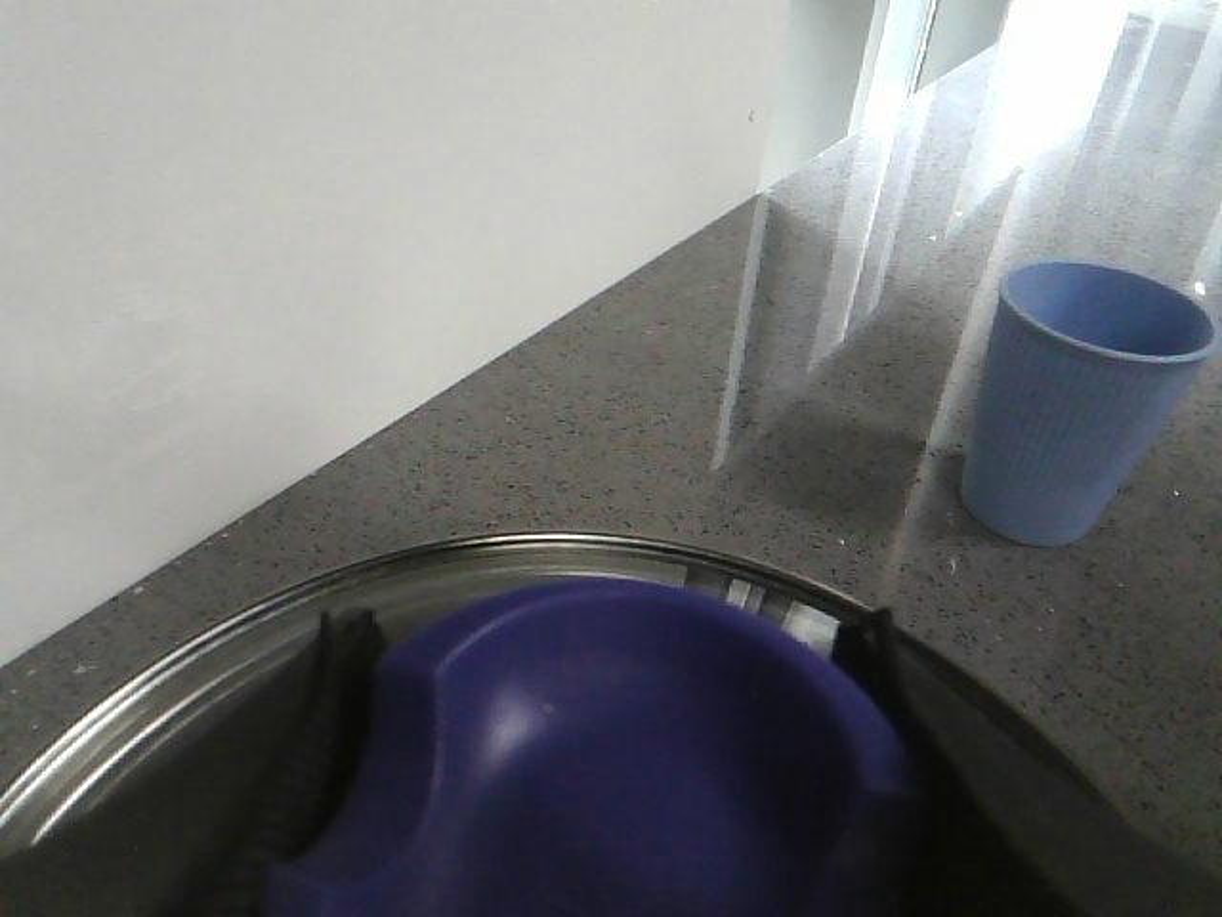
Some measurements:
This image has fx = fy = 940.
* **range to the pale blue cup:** 0.363 m
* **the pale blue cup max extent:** 0.119 m
